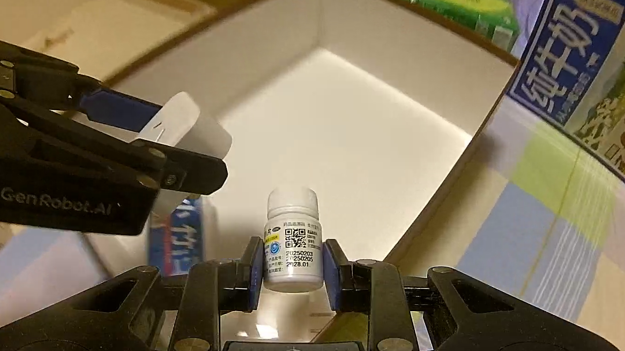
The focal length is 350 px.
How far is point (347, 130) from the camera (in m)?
0.360
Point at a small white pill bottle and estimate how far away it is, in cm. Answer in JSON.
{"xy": [293, 242], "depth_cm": 13.2}
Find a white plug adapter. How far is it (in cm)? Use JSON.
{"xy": [185, 126], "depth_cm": 15.2}
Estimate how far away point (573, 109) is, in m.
0.321
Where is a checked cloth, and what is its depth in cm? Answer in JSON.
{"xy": [539, 214], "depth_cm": 29.2}
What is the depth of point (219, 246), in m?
0.290
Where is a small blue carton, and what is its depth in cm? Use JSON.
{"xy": [178, 237], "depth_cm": 25.8}
